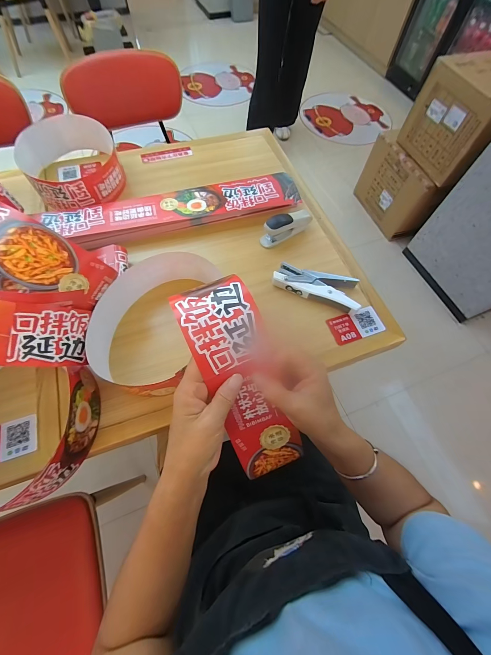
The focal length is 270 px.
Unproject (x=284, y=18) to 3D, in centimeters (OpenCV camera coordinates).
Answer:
(20.3, -159.6, 139.0)

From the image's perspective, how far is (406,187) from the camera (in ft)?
4.380

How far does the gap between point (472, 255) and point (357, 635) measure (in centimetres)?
143.8

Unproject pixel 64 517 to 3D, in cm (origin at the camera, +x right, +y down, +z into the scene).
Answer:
(-45.4, 47.7, 67.6)

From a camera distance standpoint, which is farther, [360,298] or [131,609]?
[360,298]

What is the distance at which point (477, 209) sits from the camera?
43.07 inches

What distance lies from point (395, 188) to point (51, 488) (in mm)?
1722

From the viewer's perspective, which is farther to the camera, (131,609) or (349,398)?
(349,398)

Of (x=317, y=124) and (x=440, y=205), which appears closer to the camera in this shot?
(x=440, y=205)

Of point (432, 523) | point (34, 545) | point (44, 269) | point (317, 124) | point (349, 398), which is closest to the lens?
point (432, 523)

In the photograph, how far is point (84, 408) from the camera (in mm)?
378

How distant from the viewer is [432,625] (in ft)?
0.664

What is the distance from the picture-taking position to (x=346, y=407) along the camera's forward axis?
1167 millimetres

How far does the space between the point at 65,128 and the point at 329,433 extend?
2.840 feet

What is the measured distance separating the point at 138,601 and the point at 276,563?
0.144 meters

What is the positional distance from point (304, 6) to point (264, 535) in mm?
2191

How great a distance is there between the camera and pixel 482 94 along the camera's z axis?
0.990m

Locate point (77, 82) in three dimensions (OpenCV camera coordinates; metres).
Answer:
(-0.528, -0.768, 0.844)

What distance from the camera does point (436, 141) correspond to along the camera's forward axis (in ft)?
3.878

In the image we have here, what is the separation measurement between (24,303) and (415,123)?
1.669 m

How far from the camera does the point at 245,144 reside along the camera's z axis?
2.346ft

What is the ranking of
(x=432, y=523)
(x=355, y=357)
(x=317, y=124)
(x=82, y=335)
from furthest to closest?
(x=317, y=124) > (x=355, y=357) > (x=82, y=335) > (x=432, y=523)

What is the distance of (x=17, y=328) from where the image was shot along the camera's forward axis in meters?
0.330
